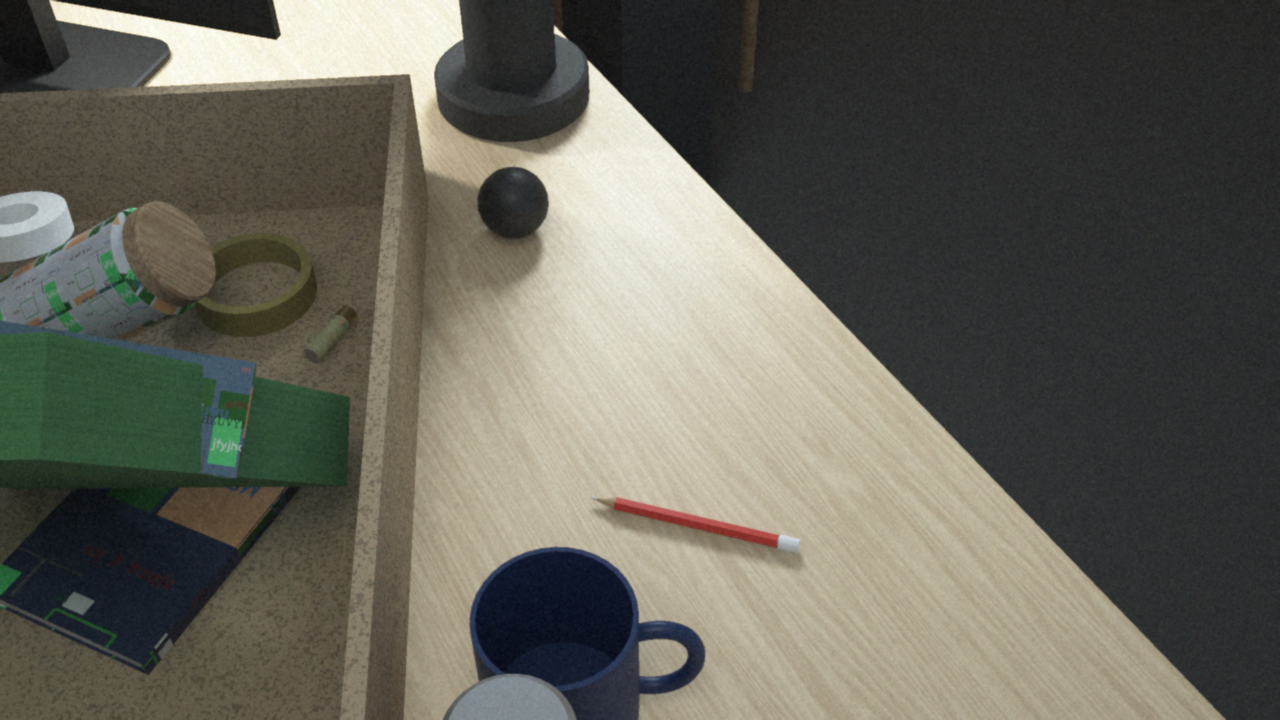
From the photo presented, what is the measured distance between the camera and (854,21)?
9.052 feet

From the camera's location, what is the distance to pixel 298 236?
3.419ft

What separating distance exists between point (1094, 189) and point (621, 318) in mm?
1641

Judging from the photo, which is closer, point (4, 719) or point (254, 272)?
point (4, 719)

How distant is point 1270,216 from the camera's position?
2307 mm

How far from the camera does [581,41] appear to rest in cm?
211.5

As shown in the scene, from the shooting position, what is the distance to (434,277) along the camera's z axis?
101.2 centimetres

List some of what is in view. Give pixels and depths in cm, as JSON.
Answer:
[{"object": "book", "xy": [134, 563], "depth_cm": 80.6}, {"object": "jar", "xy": [114, 276], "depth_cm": 84.4}]

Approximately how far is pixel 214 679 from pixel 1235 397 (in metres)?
1.709

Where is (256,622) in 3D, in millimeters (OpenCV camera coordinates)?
(-234, 160, 791)

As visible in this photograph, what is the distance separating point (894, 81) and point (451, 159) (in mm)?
1675

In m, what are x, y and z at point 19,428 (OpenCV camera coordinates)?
(-0.265, 0.029, 0.555)

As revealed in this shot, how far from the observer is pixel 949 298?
2.160 meters

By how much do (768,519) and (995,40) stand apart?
83.32 inches

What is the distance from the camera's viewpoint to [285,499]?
2.789 ft

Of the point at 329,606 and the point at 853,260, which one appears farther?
the point at 853,260

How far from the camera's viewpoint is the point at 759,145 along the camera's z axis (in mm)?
2455
